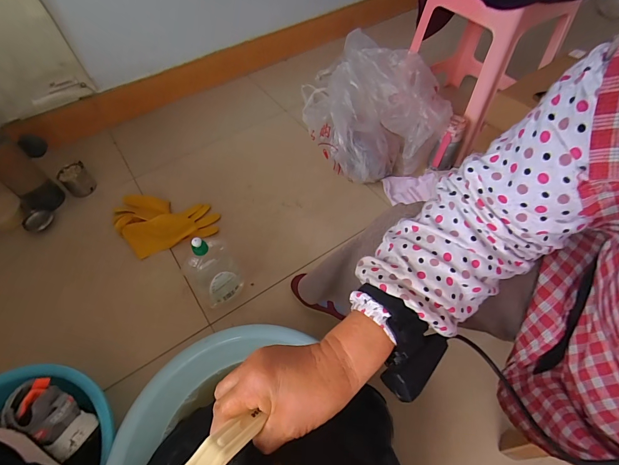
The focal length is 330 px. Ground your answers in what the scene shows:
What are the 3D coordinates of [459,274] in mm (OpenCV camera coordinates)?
(132, 36, 293)

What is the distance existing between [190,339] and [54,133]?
106.0 centimetres

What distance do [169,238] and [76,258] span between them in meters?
0.275

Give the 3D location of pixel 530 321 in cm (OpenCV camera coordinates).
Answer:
(25.2, 10.2, 38.3)

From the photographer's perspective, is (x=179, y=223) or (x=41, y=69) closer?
(x=179, y=223)

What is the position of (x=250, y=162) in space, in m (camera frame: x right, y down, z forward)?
(-0.206, -0.243, 1.127)

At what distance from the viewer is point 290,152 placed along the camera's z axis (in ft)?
3.582

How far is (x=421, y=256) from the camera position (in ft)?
0.993

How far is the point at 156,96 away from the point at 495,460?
5.385 feet

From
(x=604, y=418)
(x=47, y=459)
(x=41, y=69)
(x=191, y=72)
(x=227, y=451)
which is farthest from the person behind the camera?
(x=191, y=72)

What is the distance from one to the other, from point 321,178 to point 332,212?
132 mm

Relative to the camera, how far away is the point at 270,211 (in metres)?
1.025

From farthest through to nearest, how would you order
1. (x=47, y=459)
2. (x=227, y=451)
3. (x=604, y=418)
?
(x=47, y=459) > (x=604, y=418) > (x=227, y=451)

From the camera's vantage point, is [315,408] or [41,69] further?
[41,69]

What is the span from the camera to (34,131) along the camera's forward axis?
1217 millimetres

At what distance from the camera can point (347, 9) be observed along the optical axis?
1.459 metres

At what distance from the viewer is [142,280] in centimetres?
90.3

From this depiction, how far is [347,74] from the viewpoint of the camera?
1038 millimetres

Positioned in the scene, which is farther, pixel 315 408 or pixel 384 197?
pixel 384 197

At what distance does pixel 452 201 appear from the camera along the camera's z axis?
1.014 feet

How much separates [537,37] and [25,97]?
5.601 ft

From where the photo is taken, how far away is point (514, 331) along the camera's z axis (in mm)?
414

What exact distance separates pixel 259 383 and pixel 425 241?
0.631 ft
